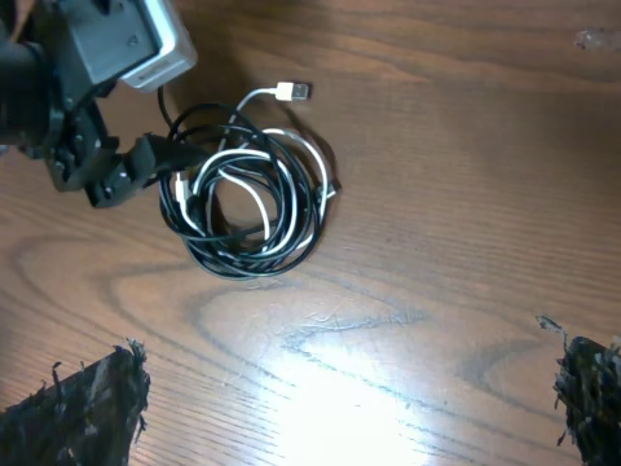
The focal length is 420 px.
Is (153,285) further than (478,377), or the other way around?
(153,285)

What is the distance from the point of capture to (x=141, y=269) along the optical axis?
387mm

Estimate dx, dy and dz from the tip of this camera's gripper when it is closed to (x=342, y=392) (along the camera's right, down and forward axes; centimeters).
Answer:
(1.9, 9.1, 23.5)

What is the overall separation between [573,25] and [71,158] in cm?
35.6

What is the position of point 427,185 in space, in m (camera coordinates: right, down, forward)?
(0.091, -0.036, 0.318)

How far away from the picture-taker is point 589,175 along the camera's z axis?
11.24 inches

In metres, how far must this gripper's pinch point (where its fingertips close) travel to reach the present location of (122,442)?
0.050

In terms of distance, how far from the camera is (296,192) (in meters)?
0.333

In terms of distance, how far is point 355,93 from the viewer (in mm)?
339

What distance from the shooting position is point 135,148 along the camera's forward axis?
10.67 inches

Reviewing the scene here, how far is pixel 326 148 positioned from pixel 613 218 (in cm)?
21.8

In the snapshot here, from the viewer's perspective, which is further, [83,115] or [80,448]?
[83,115]

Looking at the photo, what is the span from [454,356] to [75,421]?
0.277 meters

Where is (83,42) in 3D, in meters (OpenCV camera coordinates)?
(-0.119, -0.101, 0.228)

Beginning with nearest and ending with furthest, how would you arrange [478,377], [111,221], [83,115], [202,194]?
[83,115], [478,377], [202,194], [111,221]

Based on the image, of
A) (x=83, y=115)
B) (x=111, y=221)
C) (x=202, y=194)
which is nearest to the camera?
(x=83, y=115)

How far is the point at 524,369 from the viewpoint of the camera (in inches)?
11.48

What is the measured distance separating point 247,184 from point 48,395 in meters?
0.287

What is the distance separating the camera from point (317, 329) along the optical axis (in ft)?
1.108

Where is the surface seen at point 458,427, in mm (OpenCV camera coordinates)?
(110, 144, 303)

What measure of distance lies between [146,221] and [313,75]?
0.197 meters

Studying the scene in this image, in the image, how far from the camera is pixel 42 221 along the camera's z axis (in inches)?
16.63

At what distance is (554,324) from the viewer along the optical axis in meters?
0.287

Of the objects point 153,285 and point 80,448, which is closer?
point 80,448

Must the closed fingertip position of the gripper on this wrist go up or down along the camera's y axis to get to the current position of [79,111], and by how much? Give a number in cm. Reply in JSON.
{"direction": "up", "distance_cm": 10.4}

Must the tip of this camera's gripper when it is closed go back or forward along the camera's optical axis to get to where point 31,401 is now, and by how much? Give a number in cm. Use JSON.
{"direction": "back", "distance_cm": 1.8}

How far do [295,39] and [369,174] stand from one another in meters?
0.134
